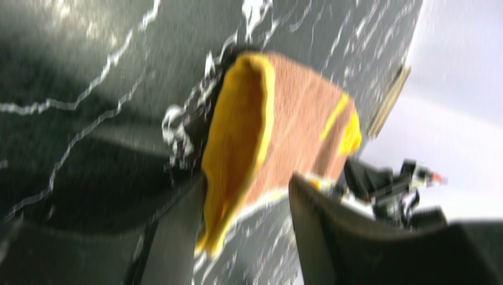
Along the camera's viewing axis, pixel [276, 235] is 0.39 meters out.
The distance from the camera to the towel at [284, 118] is 0.19 meters.
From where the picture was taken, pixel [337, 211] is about 0.09 meters away.
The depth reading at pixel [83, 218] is 0.10 meters.
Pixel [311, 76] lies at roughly 0.20 meters from the camera.
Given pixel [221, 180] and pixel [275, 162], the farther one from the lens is pixel [275, 162].
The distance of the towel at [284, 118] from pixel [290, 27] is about 0.06 meters.
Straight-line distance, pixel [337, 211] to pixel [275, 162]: 0.14 meters.
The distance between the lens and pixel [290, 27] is 0.16 meters.
